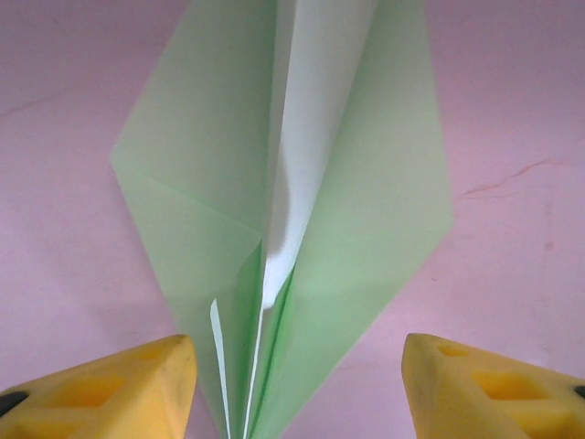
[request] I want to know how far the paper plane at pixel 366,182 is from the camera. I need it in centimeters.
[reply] around 13.7 centimeters
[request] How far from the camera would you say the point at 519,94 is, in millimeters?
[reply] around 137 millimeters
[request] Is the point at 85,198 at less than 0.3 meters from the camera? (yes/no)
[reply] yes
